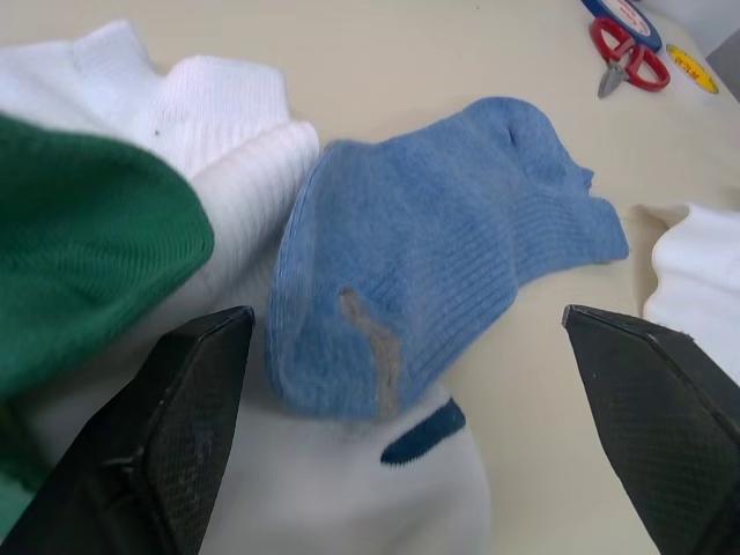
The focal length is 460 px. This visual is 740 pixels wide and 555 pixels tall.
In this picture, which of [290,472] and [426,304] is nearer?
[290,472]

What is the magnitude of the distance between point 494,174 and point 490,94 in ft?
0.320

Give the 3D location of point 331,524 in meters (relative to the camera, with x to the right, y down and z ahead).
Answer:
(-0.009, 0.053, 0.098)

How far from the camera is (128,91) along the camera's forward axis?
0.437ft

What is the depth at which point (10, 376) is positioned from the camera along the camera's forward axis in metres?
0.064

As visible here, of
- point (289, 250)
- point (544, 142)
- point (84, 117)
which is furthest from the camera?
point (544, 142)

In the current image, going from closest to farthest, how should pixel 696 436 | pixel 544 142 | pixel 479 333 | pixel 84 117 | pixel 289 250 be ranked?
1. pixel 696 436
2. pixel 289 250
3. pixel 84 117
4. pixel 479 333
5. pixel 544 142

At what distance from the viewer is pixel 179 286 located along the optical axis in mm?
80

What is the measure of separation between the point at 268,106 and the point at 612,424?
133mm

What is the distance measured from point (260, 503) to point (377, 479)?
0.093 feet

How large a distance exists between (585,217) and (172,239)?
0.200 metres

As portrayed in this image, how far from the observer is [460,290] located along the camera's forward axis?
0.153 metres

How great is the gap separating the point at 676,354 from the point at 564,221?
155 millimetres

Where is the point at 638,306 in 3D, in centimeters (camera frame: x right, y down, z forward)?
(12.7, 1.5, 21.5)

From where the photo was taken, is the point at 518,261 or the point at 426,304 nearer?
the point at 426,304

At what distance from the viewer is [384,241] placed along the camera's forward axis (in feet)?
0.470

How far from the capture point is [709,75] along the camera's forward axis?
1.691 feet

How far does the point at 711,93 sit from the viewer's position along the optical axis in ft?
1.639

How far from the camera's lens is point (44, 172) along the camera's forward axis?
0.064 metres

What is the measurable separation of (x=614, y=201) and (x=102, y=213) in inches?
10.58

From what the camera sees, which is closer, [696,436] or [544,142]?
[696,436]

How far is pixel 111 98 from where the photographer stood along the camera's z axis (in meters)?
0.129

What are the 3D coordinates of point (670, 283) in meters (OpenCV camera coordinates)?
(0.146, 0.004, 0.221)
